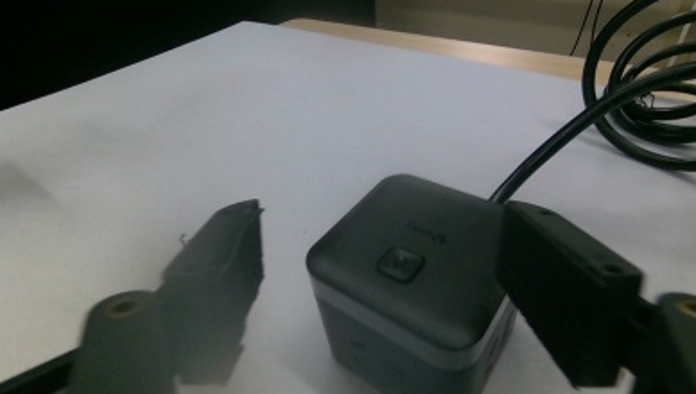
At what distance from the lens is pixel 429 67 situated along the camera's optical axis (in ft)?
1.207

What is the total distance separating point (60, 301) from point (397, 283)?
187 mm

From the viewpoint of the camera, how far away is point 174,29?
0.809 m

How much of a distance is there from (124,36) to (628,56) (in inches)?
31.97

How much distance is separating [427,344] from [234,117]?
0.286 metres

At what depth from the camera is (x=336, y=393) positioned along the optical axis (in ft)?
0.478

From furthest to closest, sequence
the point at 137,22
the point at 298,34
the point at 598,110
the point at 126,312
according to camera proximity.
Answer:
the point at 137,22
the point at 298,34
the point at 598,110
the point at 126,312

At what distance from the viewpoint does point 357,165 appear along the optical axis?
25.9 centimetres

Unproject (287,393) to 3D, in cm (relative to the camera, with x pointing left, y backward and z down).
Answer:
(2.3, -14.8, 7.6)

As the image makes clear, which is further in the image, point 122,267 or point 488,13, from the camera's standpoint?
point 488,13

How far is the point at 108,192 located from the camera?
0.271 meters

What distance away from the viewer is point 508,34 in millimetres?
1345

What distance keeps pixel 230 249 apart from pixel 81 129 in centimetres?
35.8

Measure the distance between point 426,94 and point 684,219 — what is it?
0.195m

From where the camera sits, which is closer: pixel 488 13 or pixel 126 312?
pixel 126 312

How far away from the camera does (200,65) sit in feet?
1.484

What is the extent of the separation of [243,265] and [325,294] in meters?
0.041

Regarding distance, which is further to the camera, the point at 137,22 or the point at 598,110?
the point at 137,22

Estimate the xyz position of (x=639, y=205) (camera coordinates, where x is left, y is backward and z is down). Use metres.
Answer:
(-0.151, -0.201, 0.004)

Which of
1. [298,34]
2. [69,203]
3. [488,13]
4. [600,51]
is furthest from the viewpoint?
[488,13]

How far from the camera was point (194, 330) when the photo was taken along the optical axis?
0.071m

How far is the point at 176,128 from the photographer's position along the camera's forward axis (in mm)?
335

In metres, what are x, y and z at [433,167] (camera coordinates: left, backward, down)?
(-0.054, -0.248, -0.019)
